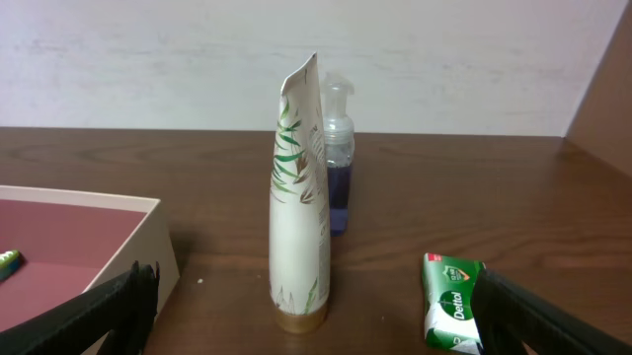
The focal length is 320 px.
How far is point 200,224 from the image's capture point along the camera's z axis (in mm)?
374

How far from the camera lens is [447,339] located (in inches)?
9.59

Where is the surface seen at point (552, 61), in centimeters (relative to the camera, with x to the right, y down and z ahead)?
(42.6, -20.4, 56.4)

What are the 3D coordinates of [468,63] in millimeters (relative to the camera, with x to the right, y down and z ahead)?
(274, -198, 561)

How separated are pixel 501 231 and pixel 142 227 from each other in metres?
0.39

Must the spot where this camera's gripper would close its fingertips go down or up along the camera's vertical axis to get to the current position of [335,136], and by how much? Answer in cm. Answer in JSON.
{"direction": "up", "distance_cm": 7.4}

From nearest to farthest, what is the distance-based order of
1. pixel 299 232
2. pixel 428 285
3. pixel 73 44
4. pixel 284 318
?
pixel 299 232
pixel 284 318
pixel 428 285
pixel 73 44

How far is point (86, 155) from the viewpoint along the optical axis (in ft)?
1.65

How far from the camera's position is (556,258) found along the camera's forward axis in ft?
1.14

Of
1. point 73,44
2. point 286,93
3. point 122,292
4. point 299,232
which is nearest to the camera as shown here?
point 122,292

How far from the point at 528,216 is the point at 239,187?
0.38 metres

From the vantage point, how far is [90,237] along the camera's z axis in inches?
11.22

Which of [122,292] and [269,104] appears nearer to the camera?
[122,292]

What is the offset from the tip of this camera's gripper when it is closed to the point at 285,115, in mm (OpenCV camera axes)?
(-14, -67, 74)

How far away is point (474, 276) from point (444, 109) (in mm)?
397

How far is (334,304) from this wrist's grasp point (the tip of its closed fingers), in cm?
21.0

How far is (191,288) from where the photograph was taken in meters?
0.30

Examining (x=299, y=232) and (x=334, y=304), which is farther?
(x=334, y=304)

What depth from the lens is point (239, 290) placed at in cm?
29.6

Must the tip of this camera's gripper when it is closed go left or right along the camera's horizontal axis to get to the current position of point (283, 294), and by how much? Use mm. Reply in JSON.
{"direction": "left", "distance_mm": 22}

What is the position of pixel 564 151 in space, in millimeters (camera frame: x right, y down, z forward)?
(465, -46, 587)

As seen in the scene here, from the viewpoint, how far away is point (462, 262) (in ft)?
0.99

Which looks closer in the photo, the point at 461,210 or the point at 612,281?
the point at 612,281

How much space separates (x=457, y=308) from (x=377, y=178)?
9.65 inches

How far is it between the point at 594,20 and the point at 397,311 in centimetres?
60.4

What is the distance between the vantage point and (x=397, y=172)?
49.8 centimetres

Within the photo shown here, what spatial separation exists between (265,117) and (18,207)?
0.38 m
